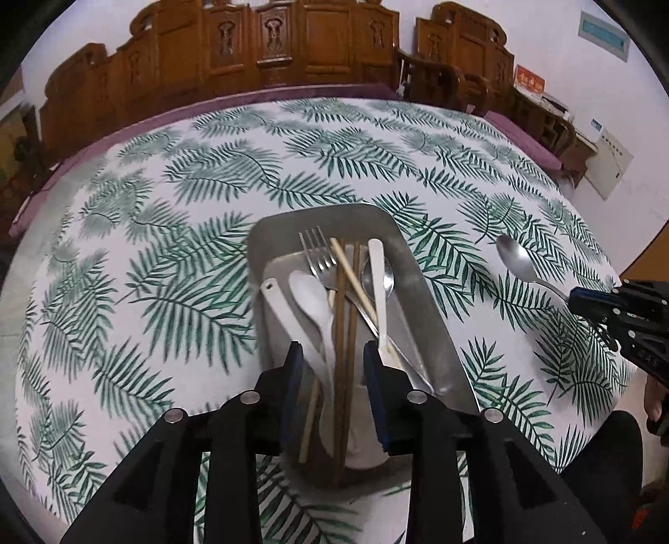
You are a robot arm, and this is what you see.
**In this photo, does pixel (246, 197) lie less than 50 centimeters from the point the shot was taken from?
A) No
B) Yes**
B) Yes

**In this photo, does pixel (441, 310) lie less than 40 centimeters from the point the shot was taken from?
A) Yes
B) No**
A) Yes

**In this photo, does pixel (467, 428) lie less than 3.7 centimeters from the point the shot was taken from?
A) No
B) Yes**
A) No

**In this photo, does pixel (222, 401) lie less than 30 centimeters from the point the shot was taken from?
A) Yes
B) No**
A) Yes

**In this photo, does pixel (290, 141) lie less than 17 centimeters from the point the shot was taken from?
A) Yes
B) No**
B) No

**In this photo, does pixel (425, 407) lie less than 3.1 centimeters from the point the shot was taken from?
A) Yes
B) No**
B) No

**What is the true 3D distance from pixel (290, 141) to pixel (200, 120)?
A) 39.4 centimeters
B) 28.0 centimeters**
B) 28.0 centimeters

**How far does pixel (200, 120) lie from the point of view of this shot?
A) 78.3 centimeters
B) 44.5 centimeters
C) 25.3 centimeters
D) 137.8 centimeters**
B) 44.5 centimeters

